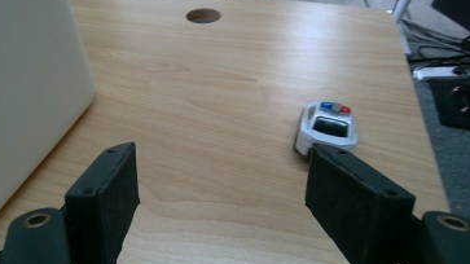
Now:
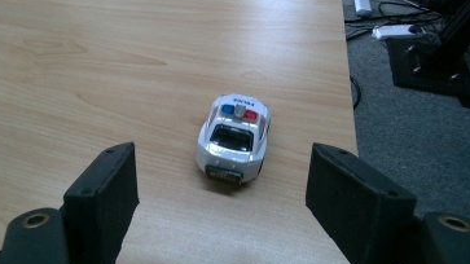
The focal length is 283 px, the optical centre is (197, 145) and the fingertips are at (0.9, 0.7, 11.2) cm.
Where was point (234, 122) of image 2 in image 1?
[332, 115]
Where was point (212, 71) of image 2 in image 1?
[295, 86]
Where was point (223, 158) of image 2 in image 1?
[325, 141]
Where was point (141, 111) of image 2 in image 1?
[242, 114]
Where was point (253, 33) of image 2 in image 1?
[324, 58]
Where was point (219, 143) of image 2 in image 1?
[320, 130]
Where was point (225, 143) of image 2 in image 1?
[326, 131]
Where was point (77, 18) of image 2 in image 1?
[178, 46]
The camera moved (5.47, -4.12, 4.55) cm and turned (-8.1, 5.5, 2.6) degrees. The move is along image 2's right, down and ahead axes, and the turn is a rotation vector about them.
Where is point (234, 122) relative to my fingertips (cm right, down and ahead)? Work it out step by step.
Same point in image 1: (332, 115)
Lens distortion: small
With the camera's turn undone = (332, 115) rotated by (8.1, -5.5, -2.6) degrees = (301, 70)
Parallax in x = 301 - 234 = 67 px
Pixels from centre = 301 - 197 = 104 px
Depth = (focal length * move right - pixels from centre * move ahead) / parallax = (283 * 5.47 - 104 * 4.55) / 67 = (1548.01 - 473.2) / 67 = 1074.81 / 67 = 16.0 cm
Right of the camera = (x - centre x) * depth / focal length = (234 - 197) * 16.0 / 283 = 2.1 cm
Down from the camera = (y - centre y) * depth / focal length = (122 - 145) * 16.0 / 283 = -1.3 cm
From the fingertips = (right, down, depth) - fingertips = (2.1, -1.3, 16.0) - (0.9, 0.7, 11.2) = (1.2, -2.0, 4.8) cm
Would closing now pinch that exact spot? no
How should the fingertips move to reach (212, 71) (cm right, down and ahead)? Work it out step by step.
Same point in image 1: (295, 86)
Lens distortion: small
With the camera's turn undone = (295, 86) rotated by (8.1, -5.5, -2.6) degrees = (265, 41)
Parallax in x = 265 - 212 = 53 px
Pixels from centre = 265 - 197 = 68 px
Depth = (focal length * move right - pixels from centre * move ahead) / parallax = (283 * 5.47 - 68 * 4.55) / 53 = (1548.01 - 309.4) / 53 = 1238.61 / 53 = 23.4 cm
Right of the camera = (x - centre x) * depth / focal length = (212 - 197) * 23.4 / 283 = 1.2 cm
Down from the camera = (y - centre y) * depth / focal length = (71 - 145) * 23.4 / 283 = -6.1 cm
From the fingertips = (right, down, depth) - fingertips = (1.2, -6.1, 23.4) - (0.9, 0.7, 11.2) = (0.3, -6.8, 12.2) cm
Would closing now pinch that exact spot? no
